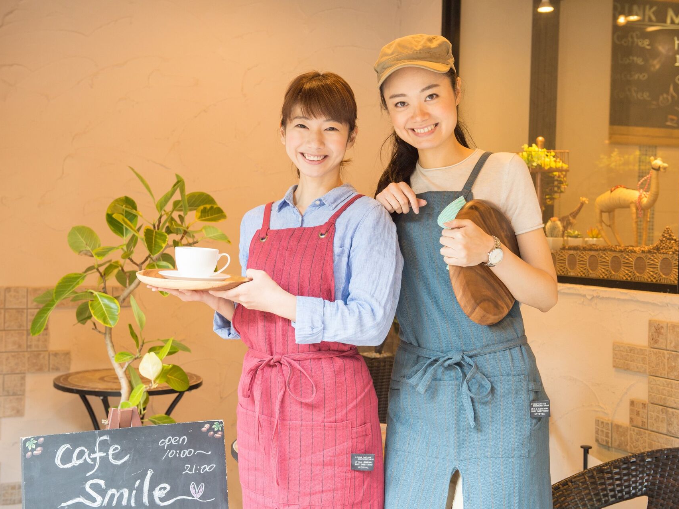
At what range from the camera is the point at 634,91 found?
2.37 metres

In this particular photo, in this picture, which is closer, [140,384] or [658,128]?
[140,384]

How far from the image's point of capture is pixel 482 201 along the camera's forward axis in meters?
1.30

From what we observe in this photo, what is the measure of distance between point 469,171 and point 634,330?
1172mm

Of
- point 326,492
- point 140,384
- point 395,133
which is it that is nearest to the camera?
point 326,492

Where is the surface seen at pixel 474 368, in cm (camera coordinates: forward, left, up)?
(125, -26, -22)

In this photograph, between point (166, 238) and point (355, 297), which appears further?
point (166, 238)

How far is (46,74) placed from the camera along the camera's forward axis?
2927mm

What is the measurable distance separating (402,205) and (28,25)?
92.8 inches

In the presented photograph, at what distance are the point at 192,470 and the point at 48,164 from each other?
203 centimetres

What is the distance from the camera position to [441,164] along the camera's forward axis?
56.1 inches

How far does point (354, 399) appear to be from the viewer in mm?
1263

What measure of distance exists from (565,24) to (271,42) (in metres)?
1.45

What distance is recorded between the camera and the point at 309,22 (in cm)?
350

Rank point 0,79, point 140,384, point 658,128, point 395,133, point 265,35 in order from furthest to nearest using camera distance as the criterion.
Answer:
point 265,35
point 0,79
point 658,128
point 140,384
point 395,133

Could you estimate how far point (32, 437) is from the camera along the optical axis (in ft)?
4.12

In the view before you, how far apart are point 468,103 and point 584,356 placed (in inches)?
57.7

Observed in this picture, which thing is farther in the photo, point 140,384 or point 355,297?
point 140,384

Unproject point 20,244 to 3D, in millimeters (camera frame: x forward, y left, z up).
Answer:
(2883, 1407, 42)

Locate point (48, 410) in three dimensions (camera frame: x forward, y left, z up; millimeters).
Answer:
(2902, 1290, -694)

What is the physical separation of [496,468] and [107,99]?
254 centimetres

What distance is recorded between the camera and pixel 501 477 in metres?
1.21

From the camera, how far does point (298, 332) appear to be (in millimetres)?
1198
